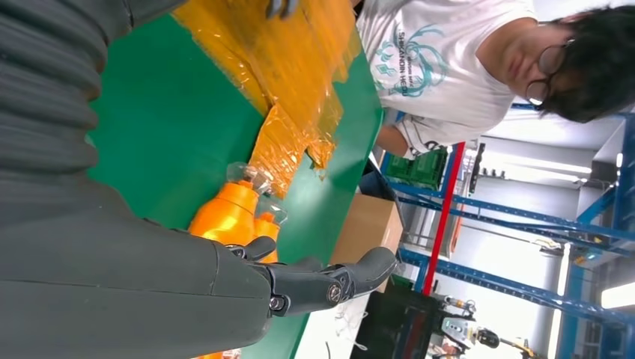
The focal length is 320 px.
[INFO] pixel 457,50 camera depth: 74.5 cm
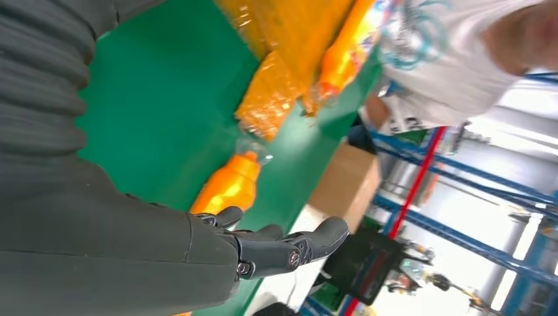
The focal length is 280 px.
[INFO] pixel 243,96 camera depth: 44.6 cm
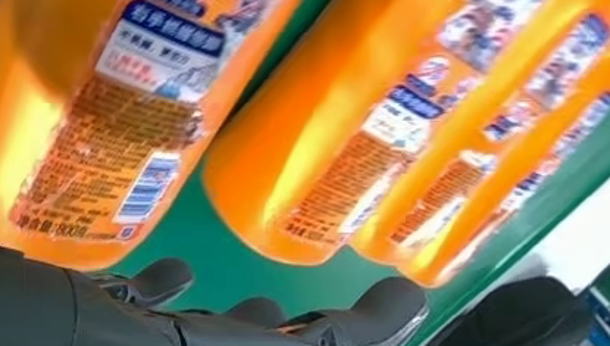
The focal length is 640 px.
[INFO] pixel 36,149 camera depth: 18.0 cm
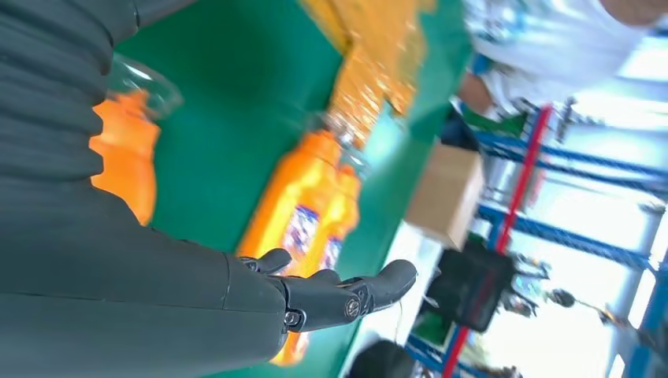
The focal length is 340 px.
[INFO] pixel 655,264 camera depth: 208.3 cm
